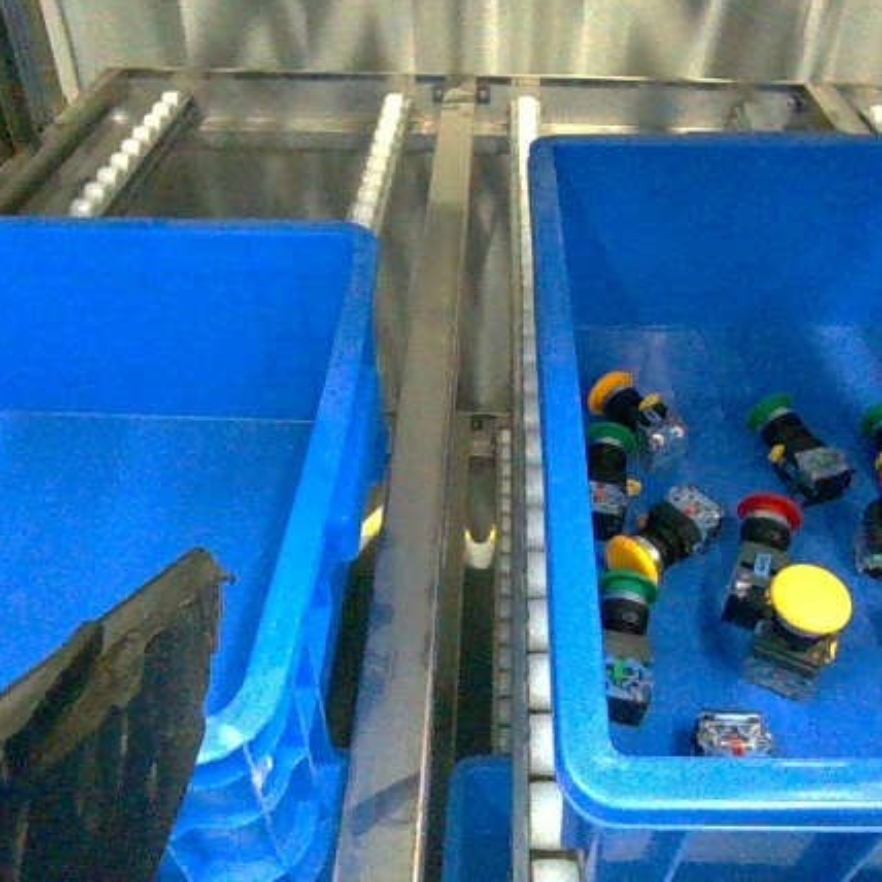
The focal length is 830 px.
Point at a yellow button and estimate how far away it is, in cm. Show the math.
Location: (810, 598)
Opposite edges: (771, 600), (850, 600)
Size in the image = 850 - 771 = 79 px
Physical size ≈ 4.1 cm
Depth = focal length * physical size / size in the image = 830 * 4.1 / 79 = 43.1 cm
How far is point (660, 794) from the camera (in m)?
0.261
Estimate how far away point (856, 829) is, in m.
0.267
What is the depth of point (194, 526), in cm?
54.1
